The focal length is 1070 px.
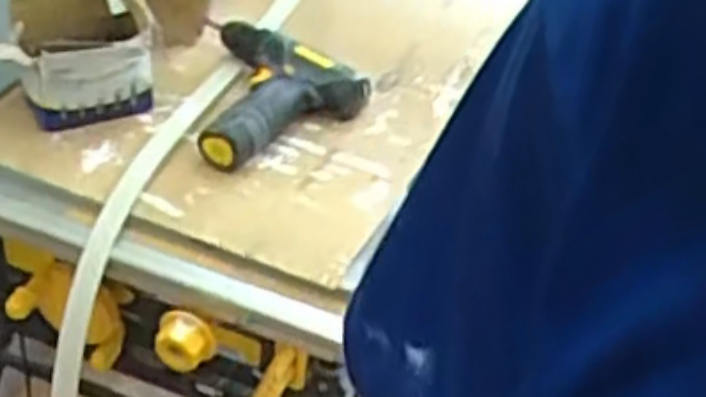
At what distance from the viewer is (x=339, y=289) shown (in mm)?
905

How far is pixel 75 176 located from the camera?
980mm

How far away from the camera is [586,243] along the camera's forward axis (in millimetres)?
257

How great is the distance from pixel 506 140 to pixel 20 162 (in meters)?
0.778

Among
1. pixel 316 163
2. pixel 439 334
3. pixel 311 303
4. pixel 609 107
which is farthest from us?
pixel 316 163

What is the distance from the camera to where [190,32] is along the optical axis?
3.725 feet

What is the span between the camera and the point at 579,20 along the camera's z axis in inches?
10.20

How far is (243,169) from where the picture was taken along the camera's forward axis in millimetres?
988

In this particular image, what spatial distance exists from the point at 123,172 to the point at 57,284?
150 mm

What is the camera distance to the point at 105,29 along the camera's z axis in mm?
1062

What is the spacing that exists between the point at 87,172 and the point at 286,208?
0.192m

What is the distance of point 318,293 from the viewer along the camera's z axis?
90.0cm

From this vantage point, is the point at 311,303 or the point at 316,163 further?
the point at 316,163

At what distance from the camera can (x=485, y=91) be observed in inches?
12.17

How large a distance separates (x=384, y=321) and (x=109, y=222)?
589 mm

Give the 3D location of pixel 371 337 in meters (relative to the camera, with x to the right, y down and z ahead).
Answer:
(0.007, 0.051, 0.394)

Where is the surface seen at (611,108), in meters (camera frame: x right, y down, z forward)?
(0.057, -0.020, 0.247)

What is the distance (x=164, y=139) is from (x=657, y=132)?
2.691ft

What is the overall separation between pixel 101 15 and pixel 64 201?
0.211m

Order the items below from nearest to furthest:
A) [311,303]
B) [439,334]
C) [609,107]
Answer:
[609,107]
[439,334]
[311,303]

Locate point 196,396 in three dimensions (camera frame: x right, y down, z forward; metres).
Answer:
(-0.173, 0.219, 1.166)

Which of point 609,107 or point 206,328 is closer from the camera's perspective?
point 609,107

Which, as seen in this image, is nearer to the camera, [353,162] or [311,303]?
[311,303]
